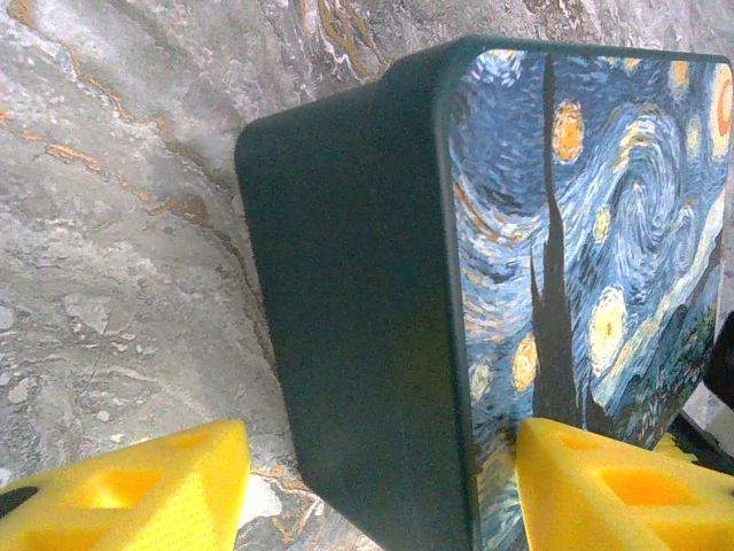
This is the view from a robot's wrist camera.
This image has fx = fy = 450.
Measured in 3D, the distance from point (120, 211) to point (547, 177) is 3.7in.
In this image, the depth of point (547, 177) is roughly 3.3in.
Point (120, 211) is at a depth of 4.1in.
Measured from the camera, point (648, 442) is 6.0in away.
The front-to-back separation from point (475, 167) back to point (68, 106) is 1.0in.
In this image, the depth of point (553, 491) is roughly 2.9in.
